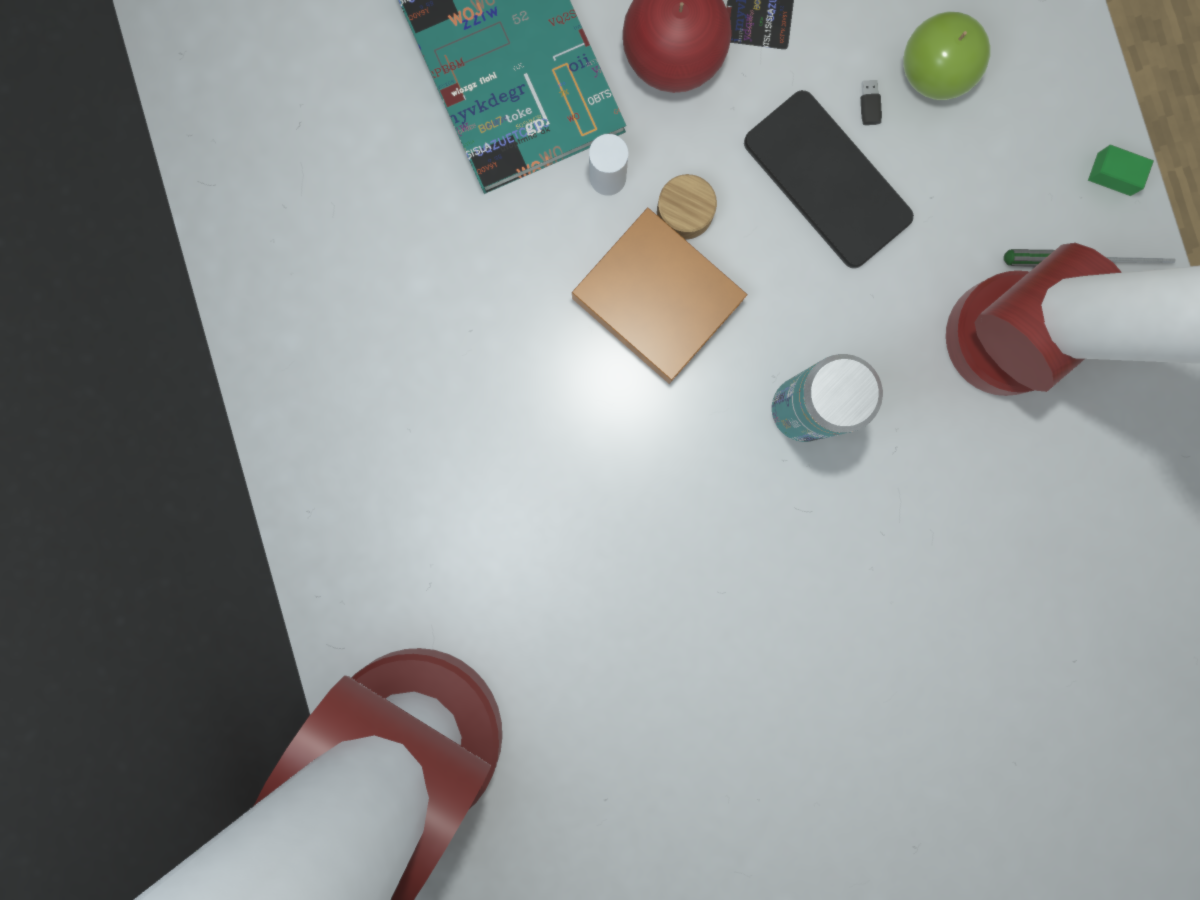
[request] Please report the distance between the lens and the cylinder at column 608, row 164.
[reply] Roughly 742 mm.
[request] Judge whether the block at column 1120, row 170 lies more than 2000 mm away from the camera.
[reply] No
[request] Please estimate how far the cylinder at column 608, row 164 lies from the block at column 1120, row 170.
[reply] 405 mm or so.
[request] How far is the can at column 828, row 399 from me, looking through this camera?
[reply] Estimated at 659 mm.
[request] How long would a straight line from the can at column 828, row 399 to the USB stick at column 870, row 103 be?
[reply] It comes to 286 mm.
